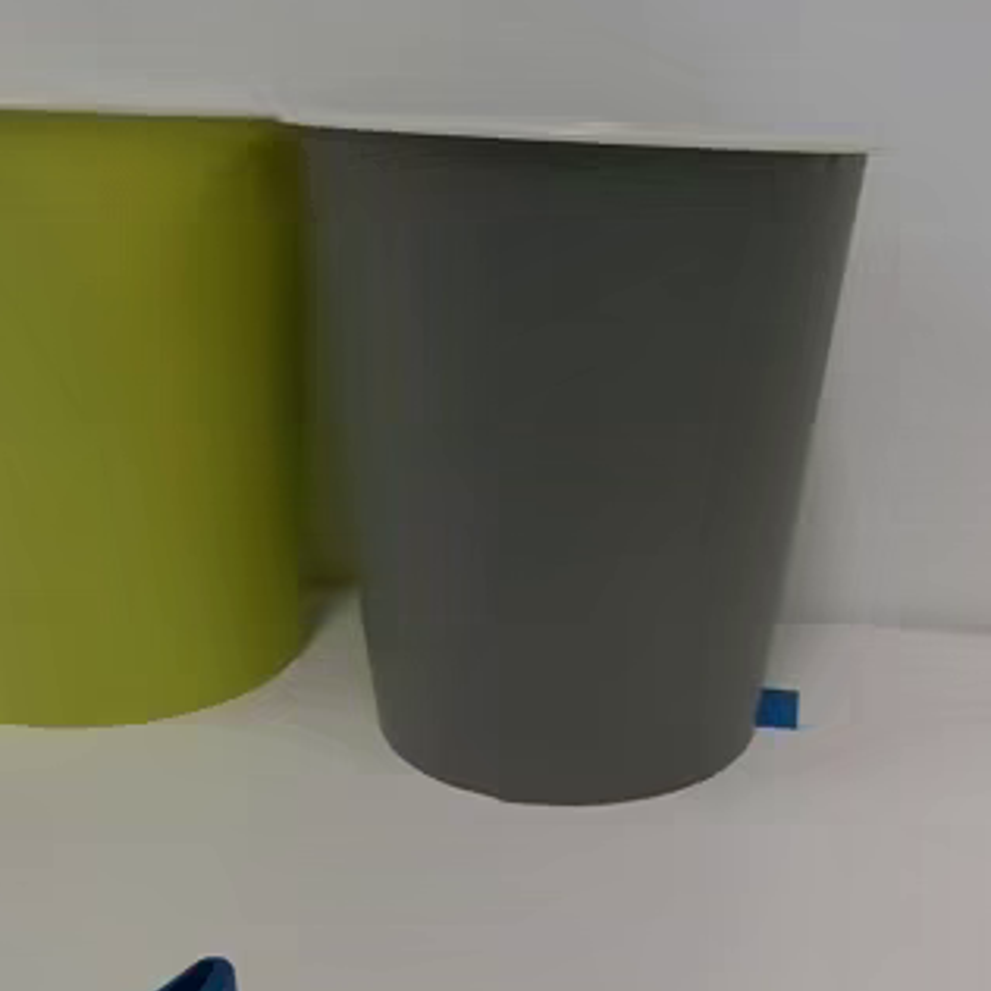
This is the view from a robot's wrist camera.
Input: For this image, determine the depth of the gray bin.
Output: Approximately 38.9 cm.
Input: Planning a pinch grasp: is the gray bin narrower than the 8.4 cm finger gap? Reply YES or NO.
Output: NO.
